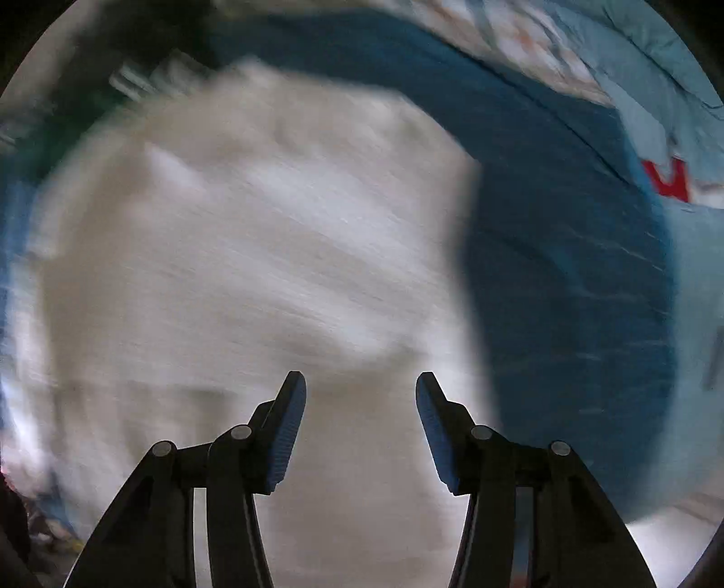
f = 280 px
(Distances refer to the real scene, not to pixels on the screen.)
How far apart, point to point, are pixel <244, 323> and pixel <520, 252>?
Answer:
Approx. 0.157 m.
What is the distance between the camera and pixel <520, 252>?
Answer:
Approx. 0.143 m.
Give the 3D distance separating pixel <386, 149> and pixel <192, 315>.
Answer:
Approx. 0.138 m.
What distance is pixel <264, 209> from the camera at?
Answer:
Approx. 0.131 m.
I'd like the distance from the camera to pixel <567, 250>.
Answer:
Approx. 0.146 m.
Find the distance between pixel <386, 149> and the camera.
Answer:
Approx. 0.137 m.
If you measured straight from pixel <264, 209> to pixel <567, 250> with a ruler, what would you get?
Answer:
Approx. 0.188 m.
What depth does the camera see pixel <192, 315> at?
Answer:
Approx. 0.128 m.
